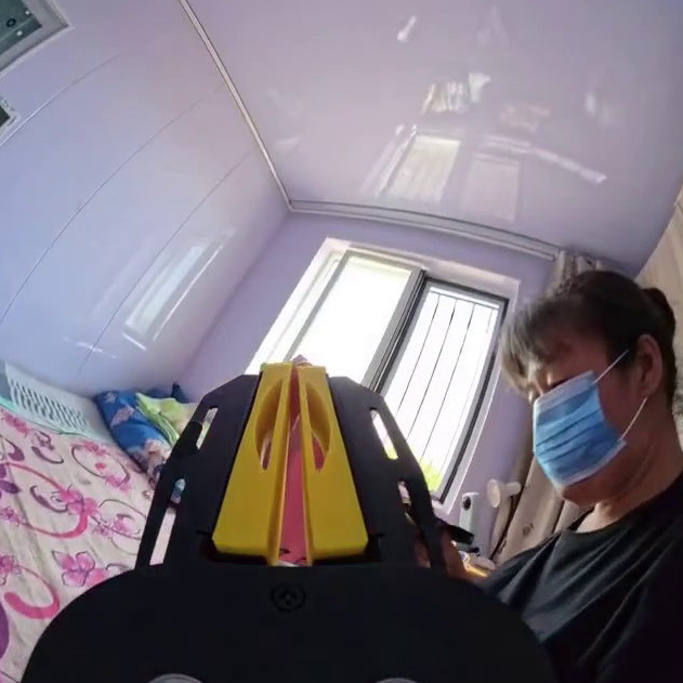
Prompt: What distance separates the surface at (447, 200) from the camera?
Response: 6.2 ft.

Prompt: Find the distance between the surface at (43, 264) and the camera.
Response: 3.2 ft.

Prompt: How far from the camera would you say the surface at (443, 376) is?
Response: 6.2 ft.

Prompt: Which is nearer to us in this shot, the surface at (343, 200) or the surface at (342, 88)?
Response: The surface at (342, 88).

